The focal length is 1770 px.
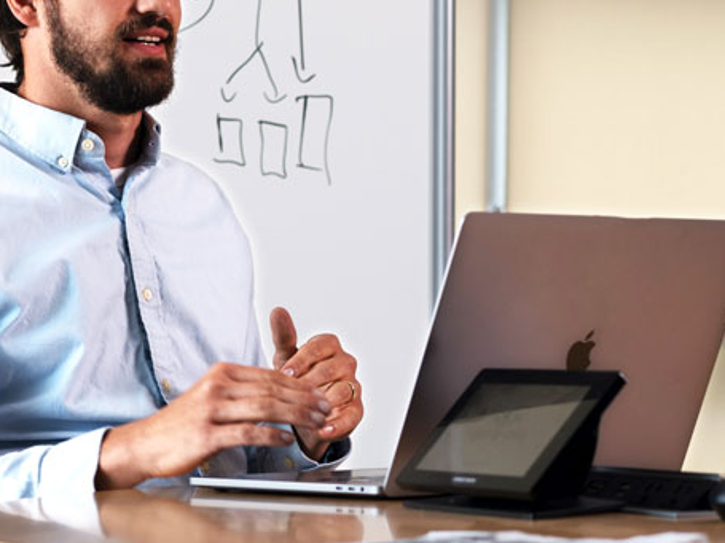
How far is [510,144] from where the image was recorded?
11.2 feet

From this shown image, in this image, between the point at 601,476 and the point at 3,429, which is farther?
the point at 3,429

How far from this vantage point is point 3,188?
1775 millimetres

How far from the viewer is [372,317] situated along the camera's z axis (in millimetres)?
2866

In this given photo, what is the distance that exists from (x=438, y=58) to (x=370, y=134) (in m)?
0.18

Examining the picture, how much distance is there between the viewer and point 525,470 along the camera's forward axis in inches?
44.2

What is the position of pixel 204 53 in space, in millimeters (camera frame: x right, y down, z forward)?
(-248, -344, 2801)

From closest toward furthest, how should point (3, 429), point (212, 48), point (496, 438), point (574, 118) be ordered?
point (496, 438), point (3, 429), point (212, 48), point (574, 118)

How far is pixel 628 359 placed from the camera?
49.8 inches

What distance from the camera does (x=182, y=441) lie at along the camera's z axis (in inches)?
51.4

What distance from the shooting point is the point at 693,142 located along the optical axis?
11.7ft

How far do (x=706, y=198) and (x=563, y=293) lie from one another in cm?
238

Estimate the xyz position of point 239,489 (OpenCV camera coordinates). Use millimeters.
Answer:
(-90, 161, 1309)

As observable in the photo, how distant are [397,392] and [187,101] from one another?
0.58 meters

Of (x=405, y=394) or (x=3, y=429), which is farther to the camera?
(x=405, y=394)

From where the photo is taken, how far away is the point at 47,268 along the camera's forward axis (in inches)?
68.5

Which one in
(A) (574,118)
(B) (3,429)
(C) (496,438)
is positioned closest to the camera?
(C) (496,438)

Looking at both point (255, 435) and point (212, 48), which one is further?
point (212, 48)

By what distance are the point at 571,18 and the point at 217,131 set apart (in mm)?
949

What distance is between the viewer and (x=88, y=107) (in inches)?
76.1

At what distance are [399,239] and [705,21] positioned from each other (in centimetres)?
103

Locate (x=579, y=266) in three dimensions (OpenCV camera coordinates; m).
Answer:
(0.15, 0.00, 1.25)

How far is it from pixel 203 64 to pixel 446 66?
1.36ft
